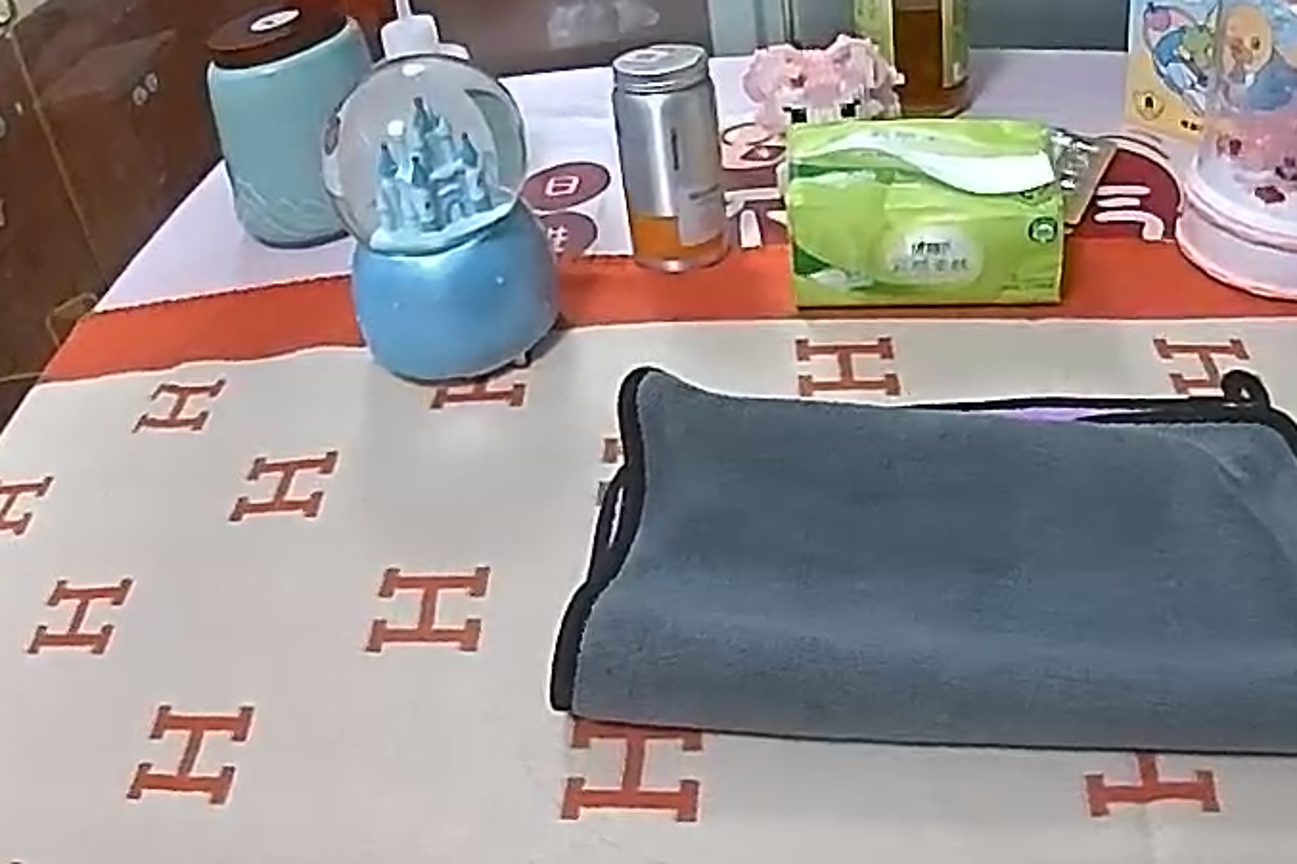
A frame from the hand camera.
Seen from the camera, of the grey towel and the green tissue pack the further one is the green tissue pack.
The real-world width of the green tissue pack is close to 13.2 centimetres.
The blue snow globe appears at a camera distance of 50.1 centimetres.
